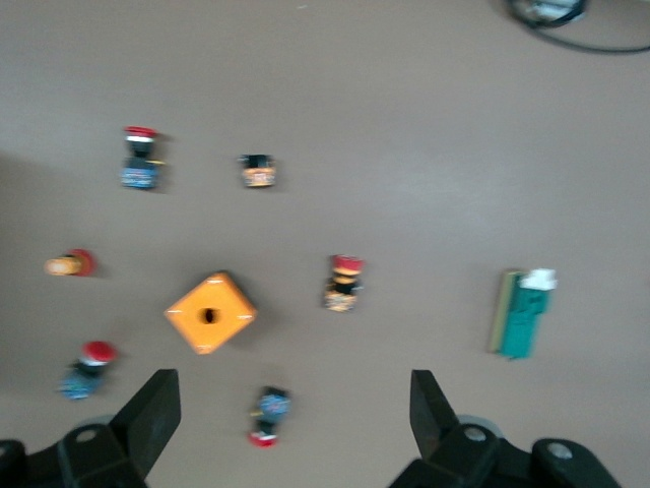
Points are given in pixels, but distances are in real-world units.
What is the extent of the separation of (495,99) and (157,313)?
1.829ft

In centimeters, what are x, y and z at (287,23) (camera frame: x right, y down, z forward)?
(-5.3, -29.8, 51.9)

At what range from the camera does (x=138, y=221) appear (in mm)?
537

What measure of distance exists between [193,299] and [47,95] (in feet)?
1.10

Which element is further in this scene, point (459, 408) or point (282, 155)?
point (459, 408)

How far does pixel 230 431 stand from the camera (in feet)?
1.88

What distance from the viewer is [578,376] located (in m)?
0.59

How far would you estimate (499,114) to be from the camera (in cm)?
54.4

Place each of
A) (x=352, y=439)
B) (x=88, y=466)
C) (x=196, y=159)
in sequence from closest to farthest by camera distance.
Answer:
(x=88, y=466) → (x=196, y=159) → (x=352, y=439)

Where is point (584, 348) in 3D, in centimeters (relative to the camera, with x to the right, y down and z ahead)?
(38.5, 14.9, 58.6)

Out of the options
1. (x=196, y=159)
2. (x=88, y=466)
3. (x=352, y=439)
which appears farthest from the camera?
(x=352, y=439)

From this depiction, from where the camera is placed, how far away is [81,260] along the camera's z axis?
522 mm

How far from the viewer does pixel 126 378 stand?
1.835 feet

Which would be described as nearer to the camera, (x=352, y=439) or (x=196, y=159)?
(x=196, y=159)

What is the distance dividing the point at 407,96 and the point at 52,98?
0.47 meters

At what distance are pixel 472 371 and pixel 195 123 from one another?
529mm

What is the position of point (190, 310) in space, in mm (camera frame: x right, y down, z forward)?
(-172, 77, 491)

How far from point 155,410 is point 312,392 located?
1.549 feet

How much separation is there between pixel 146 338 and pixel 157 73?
36.1 centimetres

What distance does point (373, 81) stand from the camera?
532 millimetres

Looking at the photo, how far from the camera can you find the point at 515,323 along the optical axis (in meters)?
0.55

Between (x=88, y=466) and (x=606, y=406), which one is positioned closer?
(x=88, y=466)

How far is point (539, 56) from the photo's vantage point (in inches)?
21.19
